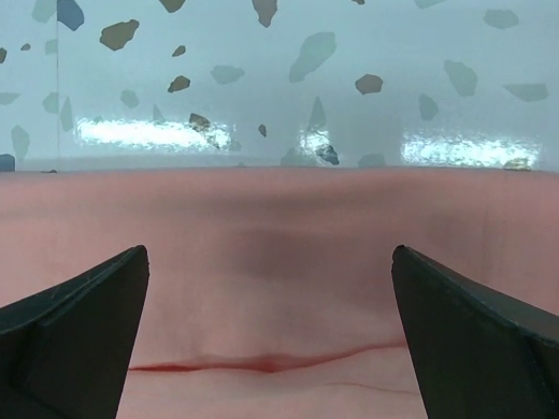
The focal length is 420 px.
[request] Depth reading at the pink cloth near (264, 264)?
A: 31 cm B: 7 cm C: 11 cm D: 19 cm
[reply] D
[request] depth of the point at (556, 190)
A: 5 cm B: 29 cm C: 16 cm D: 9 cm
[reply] C
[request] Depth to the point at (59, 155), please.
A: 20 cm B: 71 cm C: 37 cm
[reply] A
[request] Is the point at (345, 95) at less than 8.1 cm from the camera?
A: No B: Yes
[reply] A
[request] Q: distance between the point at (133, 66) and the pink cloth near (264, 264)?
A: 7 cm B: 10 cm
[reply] B
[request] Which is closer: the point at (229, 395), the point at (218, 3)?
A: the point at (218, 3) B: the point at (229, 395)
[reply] A
